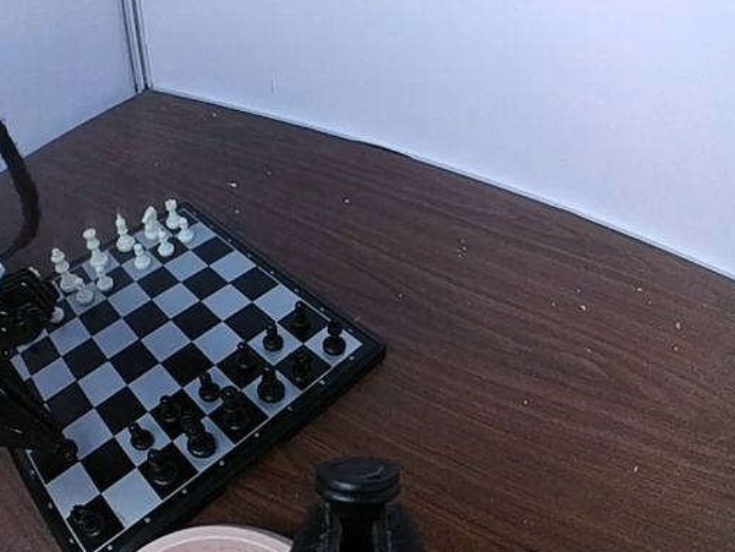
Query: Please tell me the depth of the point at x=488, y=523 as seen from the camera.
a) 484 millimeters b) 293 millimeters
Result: b
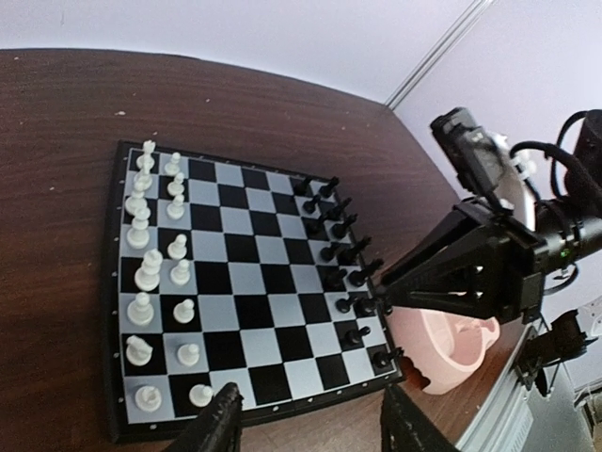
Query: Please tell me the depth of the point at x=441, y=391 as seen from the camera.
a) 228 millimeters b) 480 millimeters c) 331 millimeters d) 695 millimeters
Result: c
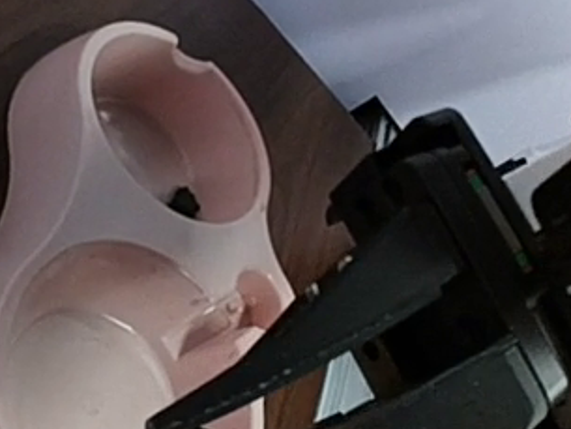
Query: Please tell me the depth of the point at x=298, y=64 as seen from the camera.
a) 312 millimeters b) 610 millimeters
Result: b
